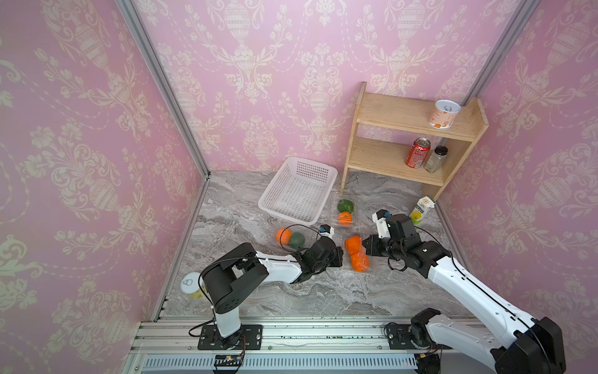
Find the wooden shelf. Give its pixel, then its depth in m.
(366, 157), 0.997 m
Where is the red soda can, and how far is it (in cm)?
(417, 153), 88.3 cm
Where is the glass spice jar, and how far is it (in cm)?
(434, 162), 89.1 cm
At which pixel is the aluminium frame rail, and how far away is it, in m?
(288, 345), 0.742 m
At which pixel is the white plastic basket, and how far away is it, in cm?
(300, 189), 114.2 cm
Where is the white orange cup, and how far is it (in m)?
(444, 112), 0.718 m
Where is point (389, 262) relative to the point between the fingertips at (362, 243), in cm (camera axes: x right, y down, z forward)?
5.5, 3.4, -11.0
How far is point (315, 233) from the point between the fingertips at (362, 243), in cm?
17.2
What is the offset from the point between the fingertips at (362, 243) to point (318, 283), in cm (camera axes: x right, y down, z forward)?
-15.3, 15.9, 5.1
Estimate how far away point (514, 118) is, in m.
0.76
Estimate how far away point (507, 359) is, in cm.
41.0
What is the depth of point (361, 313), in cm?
80.3
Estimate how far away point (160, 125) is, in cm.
89.7
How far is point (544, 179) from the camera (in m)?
0.67
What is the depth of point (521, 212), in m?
0.74
